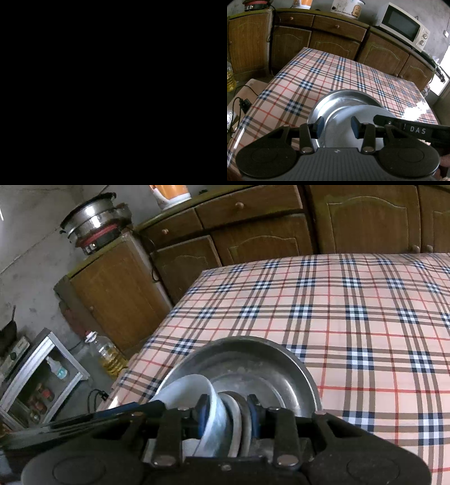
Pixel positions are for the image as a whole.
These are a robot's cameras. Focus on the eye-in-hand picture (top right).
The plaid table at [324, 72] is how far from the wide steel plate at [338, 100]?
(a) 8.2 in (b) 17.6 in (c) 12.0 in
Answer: (a) 8.2 in
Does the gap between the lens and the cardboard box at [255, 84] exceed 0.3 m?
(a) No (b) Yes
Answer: (b) Yes
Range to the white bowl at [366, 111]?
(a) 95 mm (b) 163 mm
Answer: (b) 163 mm
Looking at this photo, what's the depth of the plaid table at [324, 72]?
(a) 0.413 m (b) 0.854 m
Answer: (a) 0.413 m
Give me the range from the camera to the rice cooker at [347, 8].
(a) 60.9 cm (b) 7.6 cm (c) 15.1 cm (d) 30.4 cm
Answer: (a) 60.9 cm
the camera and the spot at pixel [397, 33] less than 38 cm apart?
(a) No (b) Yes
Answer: (a) No
